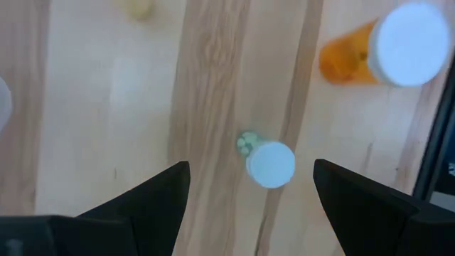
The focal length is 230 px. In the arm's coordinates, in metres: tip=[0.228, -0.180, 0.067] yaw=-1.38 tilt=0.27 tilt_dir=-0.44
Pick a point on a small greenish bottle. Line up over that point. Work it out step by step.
Small greenish bottle: at (270, 163)
Spot straight below the gripper: (244, 162)
Gap right in the picture ≈ 0.014 m
Gap up in the picture ≈ -0.001 m
Picture right, in the arm's axes = (cos(yaw), sin(yaw)) = (cos(-1.38), sin(-1.38)) = (0.190, -0.982)
Picture up, in the arm's axes = (-sin(yaw), cos(yaw)) = (0.982, 0.190)
Move = gap right · picture right + gap up · picture up = 0.014 · (0.190, -0.982) + (-0.001) · (0.982, 0.190) = (0.002, -0.014) m
Target = tip + move = (0.228, -0.180) + (0.002, -0.014) = (0.230, -0.194) m
Distance to move = √(0.002² + (-0.014)²) = 0.014 m
Lined up before the move (within 0.02 m)? 0.014 < 0.02, so yes
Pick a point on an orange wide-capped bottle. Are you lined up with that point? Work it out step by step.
Orange wide-capped bottle: at (408, 43)
Spot straight below the gripper: (244, 162)
Gap right in the picture ≈ 0.083 m
Gap up in the picture ≈ 0.062 m
Picture right, in the arm's axes = (cos(yaw), sin(yaw)) = (cos(-1.38), sin(-1.38)) = (0.190, -0.982)
Picture up, in the arm's axes = (-sin(yaw), cos(yaw)) = (0.982, 0.190)
Move = gap right · picture right + gap up · picture up = 0.083 · (0.190, -0.982) + 0.062 · (0.982, 0.190) = (0.077, -0.070) m
Target = tip + move = (0.228, -0.180) + (0.077, -0.070) = (0.305, -0.250) m
Distance to move = √(0.077² + (-0.070)²) = 0.104 m
Lined up (within 0.02 m)? 0.104 ≥ 0.02, so no
